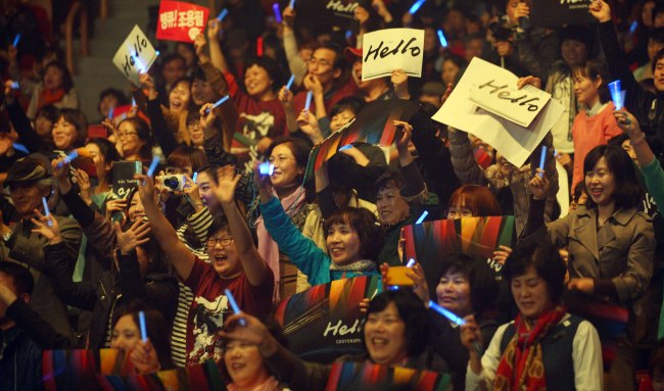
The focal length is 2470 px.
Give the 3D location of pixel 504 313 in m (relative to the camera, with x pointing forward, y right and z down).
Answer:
(10.21, 0.71, 0.49)

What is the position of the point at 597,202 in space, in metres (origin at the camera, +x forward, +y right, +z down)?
(10.56, 1.13, 0.03)

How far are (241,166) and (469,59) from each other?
3.02 m

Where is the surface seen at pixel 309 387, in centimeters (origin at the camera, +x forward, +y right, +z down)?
(898, -8, 70)

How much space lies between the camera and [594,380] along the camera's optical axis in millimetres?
8836

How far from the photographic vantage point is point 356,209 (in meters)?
11.0

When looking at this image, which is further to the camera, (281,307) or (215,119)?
(215,119)

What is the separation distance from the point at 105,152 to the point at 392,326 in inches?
212

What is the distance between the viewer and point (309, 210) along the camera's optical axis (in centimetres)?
1210

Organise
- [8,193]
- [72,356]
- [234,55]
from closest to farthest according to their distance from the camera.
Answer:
[72,356] < [8,193] < [234,55]

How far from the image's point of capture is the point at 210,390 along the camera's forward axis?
9000mm

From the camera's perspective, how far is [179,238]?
37.2 feet

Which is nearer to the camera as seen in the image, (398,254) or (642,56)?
(398,254)

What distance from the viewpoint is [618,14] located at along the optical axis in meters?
16.5

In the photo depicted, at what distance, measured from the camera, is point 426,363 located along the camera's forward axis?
30.6 ft

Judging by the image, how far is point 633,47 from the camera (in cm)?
1543

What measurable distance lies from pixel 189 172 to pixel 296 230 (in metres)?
2.02

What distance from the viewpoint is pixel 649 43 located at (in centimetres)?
1407

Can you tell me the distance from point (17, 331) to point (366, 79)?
8.21 feet

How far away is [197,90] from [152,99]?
112 centimetres

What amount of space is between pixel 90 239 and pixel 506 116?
7.51 ft

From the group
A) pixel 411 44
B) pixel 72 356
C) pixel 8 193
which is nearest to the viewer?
pixel 72 356
